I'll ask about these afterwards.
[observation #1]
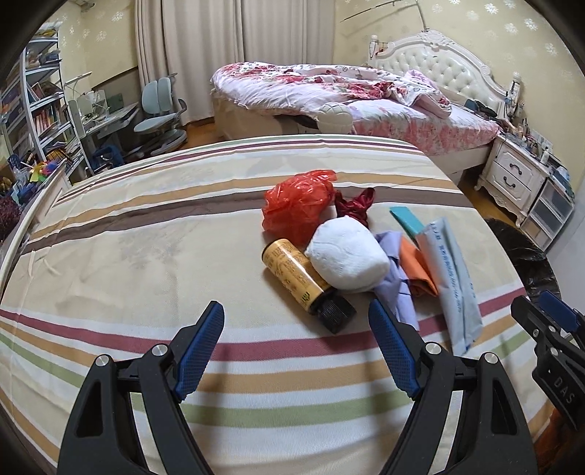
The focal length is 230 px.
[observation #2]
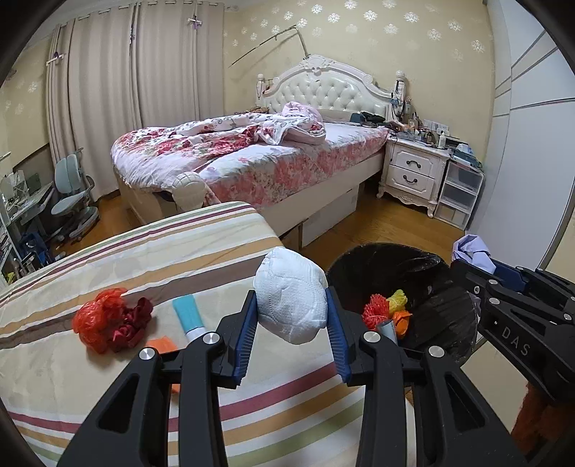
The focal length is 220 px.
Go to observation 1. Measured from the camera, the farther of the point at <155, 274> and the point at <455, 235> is the point at <455, 235>.
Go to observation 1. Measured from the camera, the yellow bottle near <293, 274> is 0.13 metres away.
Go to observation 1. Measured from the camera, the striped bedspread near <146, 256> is 0.17 metres away.
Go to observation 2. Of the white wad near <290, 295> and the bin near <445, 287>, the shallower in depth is the white wad.
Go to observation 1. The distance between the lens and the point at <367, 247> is 0.11 metres.
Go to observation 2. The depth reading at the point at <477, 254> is 0.13 metres.
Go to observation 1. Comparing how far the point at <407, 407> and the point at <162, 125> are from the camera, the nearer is the point at <407, 407>.
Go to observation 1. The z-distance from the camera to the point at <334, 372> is 0.11 metres.
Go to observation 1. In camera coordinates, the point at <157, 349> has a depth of 0.07 metres.
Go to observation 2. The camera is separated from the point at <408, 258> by 0.39 metres.
